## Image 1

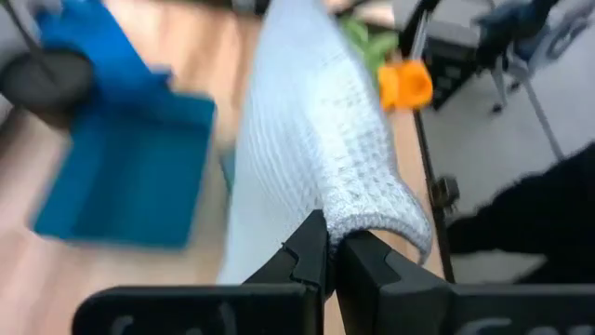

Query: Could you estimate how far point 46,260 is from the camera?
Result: roughly 40cm
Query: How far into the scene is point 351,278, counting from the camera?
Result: roughly 7cm
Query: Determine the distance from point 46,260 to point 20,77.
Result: roughly 26cm
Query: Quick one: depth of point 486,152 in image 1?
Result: roughly 184cm
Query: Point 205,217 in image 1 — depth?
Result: roughly 47cm
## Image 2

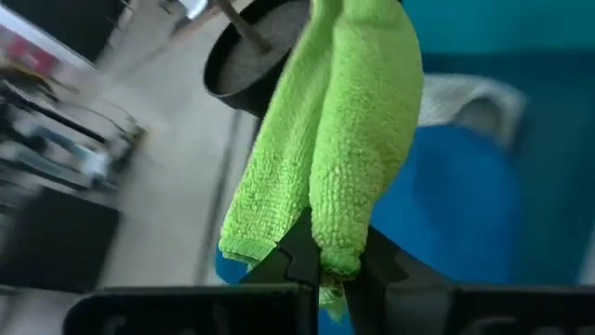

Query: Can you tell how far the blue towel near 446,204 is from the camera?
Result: roughly 20cm
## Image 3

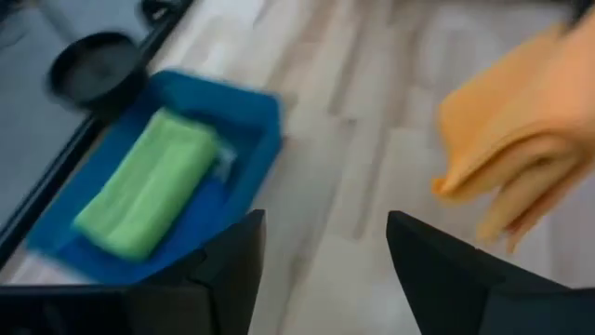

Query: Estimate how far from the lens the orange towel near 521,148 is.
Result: roughly 13cm
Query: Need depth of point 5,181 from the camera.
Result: roughly 155cm
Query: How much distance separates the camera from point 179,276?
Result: roughly 6cm
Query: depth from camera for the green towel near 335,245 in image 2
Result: roughly 8cm
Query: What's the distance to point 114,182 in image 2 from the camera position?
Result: roughly 241cm
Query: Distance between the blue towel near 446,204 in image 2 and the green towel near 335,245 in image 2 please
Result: roughly 15cm
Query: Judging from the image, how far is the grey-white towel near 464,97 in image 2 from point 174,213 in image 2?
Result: roughly 181cm
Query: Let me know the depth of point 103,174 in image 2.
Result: roughly 238cm
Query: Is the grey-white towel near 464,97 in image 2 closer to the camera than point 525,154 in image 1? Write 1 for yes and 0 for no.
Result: 1
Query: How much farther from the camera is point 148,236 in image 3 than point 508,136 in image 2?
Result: 10cm
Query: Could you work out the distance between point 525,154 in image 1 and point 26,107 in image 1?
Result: roughly 236cm
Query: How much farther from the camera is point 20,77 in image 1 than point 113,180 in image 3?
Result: 9cm
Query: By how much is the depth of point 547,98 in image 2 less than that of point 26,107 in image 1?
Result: 22cm
